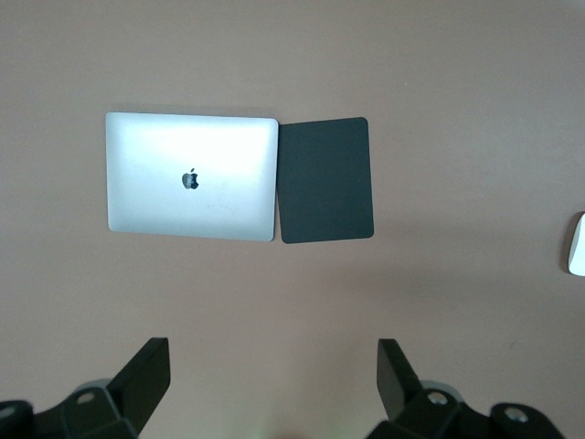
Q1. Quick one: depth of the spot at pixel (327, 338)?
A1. 657 mm

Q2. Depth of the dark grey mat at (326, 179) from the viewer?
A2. 615 mm

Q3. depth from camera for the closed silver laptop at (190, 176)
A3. 621 mm

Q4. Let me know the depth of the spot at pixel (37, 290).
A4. 671 mm

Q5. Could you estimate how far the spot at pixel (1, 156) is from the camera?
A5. 637 mm

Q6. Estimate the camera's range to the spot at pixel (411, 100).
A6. 591 mm

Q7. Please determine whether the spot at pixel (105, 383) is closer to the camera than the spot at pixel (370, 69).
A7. Yes

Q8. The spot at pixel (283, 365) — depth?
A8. 669 mm

